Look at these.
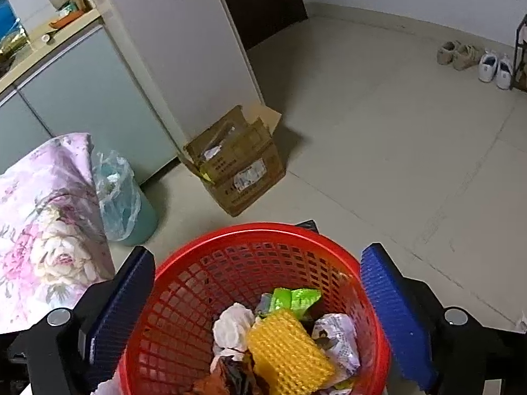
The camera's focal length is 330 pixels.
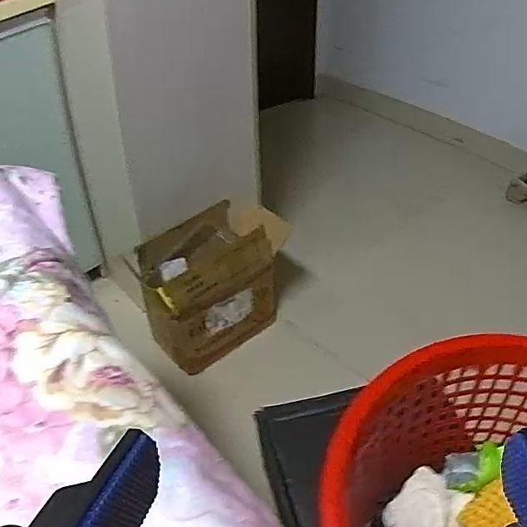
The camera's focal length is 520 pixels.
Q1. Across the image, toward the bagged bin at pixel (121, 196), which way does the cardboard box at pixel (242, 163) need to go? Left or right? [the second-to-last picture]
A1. left

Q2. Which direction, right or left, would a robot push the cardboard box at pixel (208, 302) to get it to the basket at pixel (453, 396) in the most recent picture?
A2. right

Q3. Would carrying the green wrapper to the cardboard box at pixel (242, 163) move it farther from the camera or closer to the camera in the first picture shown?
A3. farther

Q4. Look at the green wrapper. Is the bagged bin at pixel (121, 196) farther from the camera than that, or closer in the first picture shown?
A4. farther

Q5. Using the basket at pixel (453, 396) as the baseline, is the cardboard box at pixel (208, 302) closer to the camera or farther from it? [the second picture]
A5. farther

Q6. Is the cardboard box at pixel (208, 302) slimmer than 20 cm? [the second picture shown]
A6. no

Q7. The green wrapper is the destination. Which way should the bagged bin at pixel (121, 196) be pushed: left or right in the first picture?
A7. right

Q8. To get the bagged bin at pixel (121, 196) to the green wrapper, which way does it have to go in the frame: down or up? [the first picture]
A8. down

